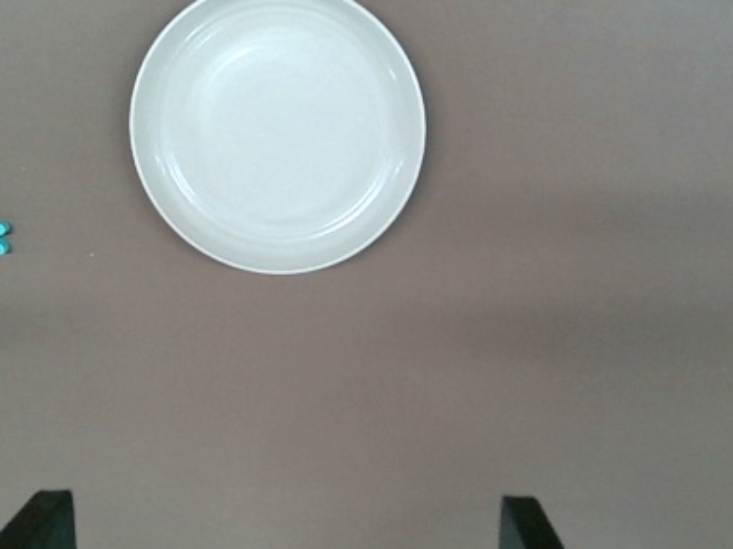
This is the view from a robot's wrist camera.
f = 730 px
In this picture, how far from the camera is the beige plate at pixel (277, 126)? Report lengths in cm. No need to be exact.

Roughly 50 centimeters from the viewpoint.

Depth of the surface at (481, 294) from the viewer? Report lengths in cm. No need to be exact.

Estimated at 55 centimeters.

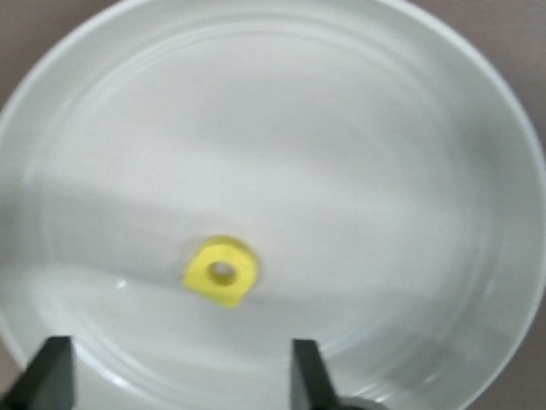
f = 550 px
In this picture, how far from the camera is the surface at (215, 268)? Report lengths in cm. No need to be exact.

Roughly 21 centimeters from the viewpoint.

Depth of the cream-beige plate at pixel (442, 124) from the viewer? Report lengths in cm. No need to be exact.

Estimated at 19 centimeters.

